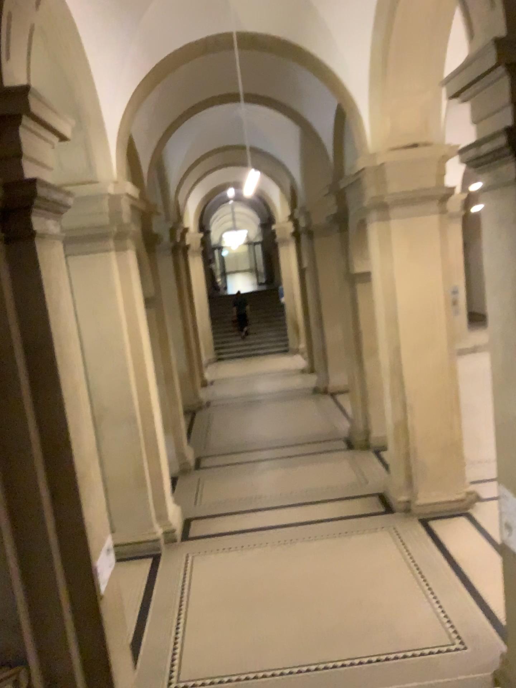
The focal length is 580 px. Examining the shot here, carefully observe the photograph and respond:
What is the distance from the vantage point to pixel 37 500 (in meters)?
3.44

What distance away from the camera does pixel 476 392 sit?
444cm

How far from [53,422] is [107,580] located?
1201mm

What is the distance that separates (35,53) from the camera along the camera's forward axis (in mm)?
3586

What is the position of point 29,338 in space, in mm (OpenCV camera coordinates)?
(-1363, -20, 3432)

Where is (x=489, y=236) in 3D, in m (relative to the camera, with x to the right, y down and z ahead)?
(1.53, -0.70, 3.85)

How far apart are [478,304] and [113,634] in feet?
11.3

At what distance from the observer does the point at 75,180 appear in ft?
13.6

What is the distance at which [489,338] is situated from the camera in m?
3.94

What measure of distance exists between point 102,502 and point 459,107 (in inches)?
143

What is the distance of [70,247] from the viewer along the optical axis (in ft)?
12.9

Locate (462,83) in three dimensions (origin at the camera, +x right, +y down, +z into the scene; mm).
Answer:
(1344, -1710, 3820)

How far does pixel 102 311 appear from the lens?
4422mm

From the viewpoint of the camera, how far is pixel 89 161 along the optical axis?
14.4 feet

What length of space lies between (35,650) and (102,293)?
2.44m

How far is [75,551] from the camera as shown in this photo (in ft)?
12.2
